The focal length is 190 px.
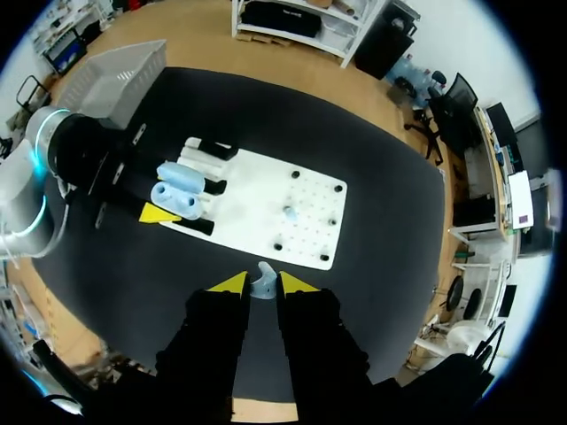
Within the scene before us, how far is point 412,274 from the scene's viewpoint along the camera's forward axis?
12.59 inches

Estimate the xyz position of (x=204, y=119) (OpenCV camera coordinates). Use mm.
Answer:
(-125, -163, 309)

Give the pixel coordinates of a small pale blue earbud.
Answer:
(263, 279)

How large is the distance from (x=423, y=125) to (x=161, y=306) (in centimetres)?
234.5

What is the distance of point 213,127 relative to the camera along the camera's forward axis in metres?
0.309

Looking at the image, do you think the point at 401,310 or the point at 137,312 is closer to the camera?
the point at 137,312

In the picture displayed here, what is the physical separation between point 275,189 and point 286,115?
0.502 ft

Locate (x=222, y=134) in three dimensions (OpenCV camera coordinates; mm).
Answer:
(-86, -130, 309)

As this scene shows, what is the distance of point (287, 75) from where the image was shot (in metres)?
1.236

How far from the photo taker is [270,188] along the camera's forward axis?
0.989 ft

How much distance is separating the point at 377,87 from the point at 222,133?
1.895 metres

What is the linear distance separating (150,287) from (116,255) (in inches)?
3.54

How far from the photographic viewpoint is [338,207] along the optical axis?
313 millimetres

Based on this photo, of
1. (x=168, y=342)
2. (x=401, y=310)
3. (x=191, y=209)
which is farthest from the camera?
(x=401, y=310)

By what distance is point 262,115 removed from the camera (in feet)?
1.068

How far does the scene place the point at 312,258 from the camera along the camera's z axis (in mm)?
294

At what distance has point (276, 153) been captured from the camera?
317 millimetres

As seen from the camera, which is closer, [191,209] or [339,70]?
[191,209]
